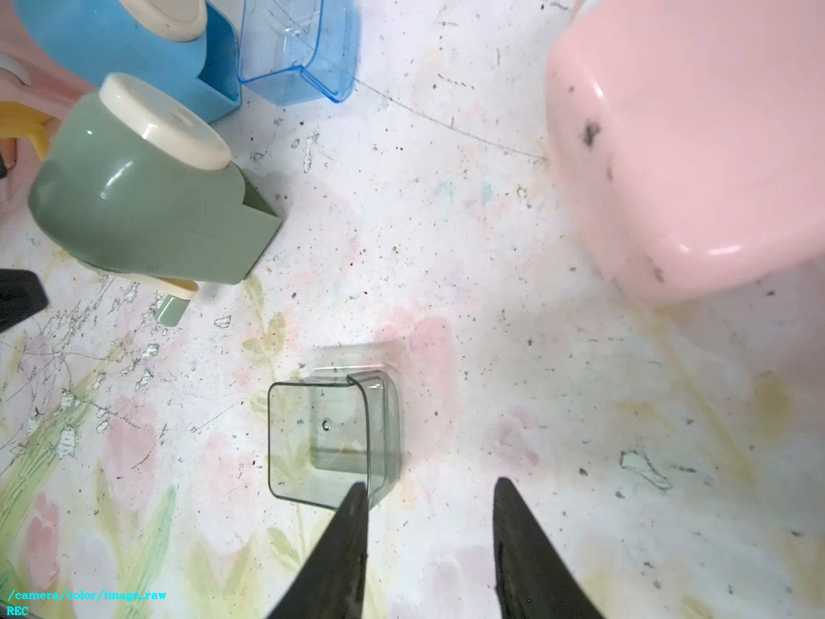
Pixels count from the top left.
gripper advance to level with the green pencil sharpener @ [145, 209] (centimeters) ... 8.2
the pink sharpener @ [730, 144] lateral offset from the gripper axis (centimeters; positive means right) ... 5.6
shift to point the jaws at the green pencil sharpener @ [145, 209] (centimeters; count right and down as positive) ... [-11.9, -5.6]
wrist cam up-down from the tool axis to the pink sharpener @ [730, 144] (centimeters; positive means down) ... -8.3
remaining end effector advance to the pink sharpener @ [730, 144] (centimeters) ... 0.8
